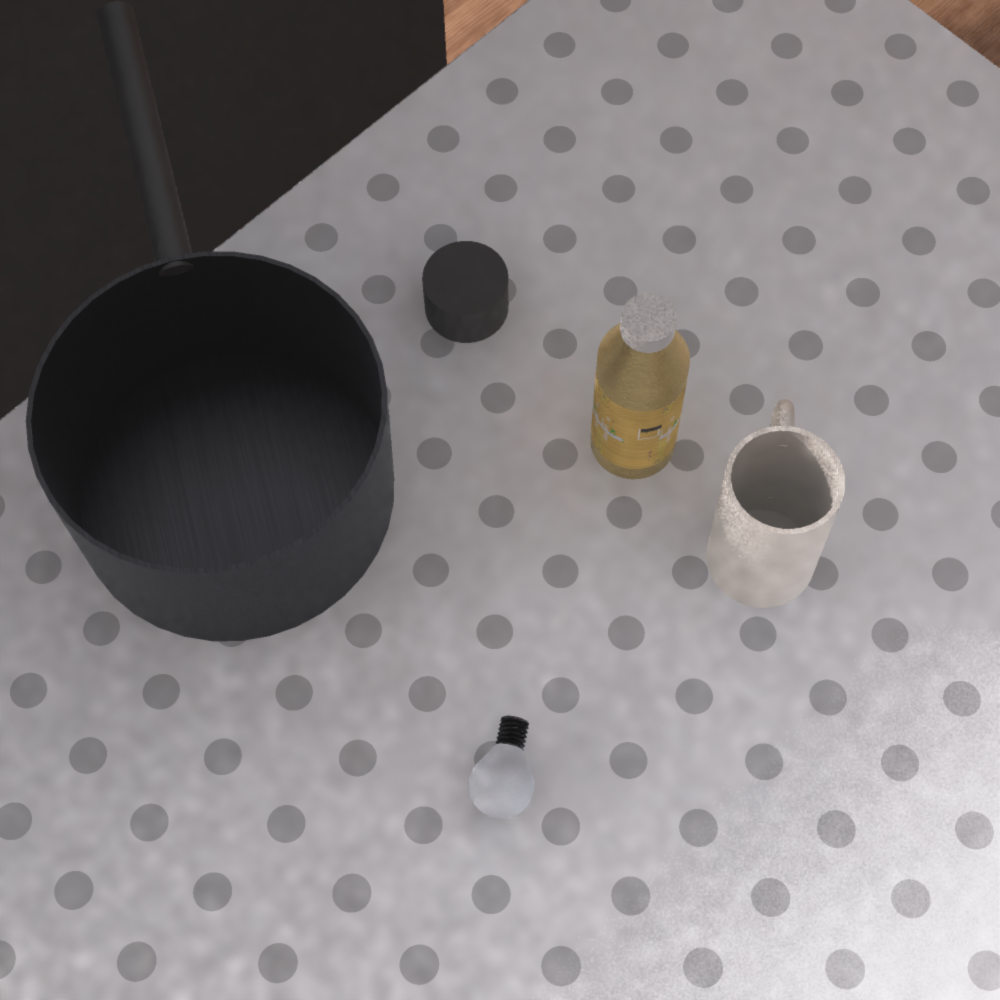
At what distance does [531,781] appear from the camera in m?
1.03

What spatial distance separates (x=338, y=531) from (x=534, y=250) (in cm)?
27.8

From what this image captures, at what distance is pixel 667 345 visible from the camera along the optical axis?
39.79 inches

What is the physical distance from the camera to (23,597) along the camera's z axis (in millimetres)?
1104

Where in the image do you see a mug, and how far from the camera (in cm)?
(778, 496), 109.8 cm

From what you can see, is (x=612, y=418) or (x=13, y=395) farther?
(x=13, y=395)

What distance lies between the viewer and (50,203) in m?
1.59

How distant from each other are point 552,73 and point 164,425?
0.36 m

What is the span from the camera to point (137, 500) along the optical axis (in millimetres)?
1125

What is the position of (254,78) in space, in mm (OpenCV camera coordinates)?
(-224, -384, 1689)

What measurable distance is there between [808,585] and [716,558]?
65 mm

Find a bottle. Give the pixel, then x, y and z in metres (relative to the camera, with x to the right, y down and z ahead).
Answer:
[639,389], at (0.078, -0.061, 1.031)

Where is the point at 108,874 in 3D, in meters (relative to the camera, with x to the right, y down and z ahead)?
(-0.219, 0.209, 1.036)

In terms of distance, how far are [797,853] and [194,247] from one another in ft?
3.31

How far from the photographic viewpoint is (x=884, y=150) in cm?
122.9

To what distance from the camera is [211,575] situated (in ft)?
3.24

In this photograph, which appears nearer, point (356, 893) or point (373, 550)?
point (356, 893)

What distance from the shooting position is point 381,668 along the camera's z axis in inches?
42.67

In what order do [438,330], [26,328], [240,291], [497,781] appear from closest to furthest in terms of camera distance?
[497,781], [240,291], [438,330], [26,328]
